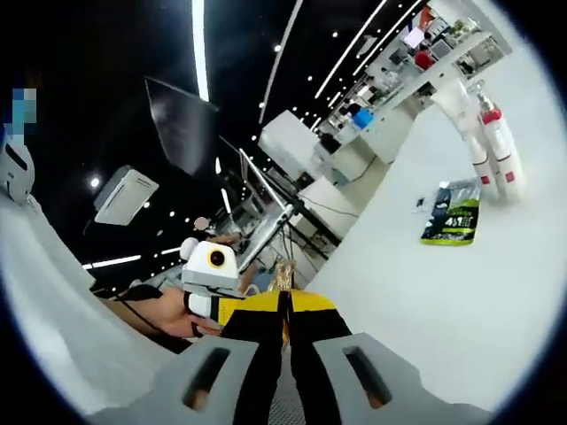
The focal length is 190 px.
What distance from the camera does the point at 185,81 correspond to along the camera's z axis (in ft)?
5.453

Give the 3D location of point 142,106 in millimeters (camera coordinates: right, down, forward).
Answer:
(-1651, -1184, 1446)

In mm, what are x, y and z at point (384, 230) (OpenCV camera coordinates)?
(239, 52, 407)

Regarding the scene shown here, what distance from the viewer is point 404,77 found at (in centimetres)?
316.3

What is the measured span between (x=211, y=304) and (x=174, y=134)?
28.58 inches

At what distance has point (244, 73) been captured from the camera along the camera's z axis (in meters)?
2.460

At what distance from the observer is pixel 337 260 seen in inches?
18.97

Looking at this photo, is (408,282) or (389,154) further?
(389,154)

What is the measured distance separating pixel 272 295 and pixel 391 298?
245mm

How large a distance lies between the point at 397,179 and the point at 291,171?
472.9cm

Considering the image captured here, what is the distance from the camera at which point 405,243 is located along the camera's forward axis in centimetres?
30.8

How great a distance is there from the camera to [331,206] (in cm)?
213.4

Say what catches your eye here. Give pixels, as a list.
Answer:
- bottles (496, 150)
- packet (283, 276)

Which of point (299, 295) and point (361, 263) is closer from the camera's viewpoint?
point (299, 295)

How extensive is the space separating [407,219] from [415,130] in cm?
62.2

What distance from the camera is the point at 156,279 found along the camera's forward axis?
4281 millimetres

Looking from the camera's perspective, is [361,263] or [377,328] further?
[361,263]

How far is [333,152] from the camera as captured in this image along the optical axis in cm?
365.4
